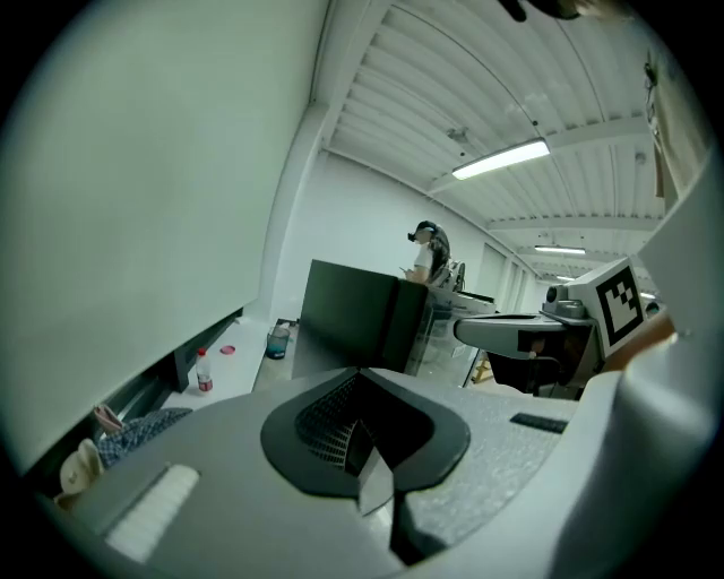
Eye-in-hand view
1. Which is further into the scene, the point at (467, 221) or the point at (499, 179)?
the point at (467, 221)
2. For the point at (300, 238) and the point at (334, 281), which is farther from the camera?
the point at (300, 238)
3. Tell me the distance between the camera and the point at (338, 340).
31 centimeters
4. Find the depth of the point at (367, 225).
264 centimeters
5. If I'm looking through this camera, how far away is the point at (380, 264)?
281 centimeters
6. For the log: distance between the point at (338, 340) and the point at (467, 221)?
414 centimeters
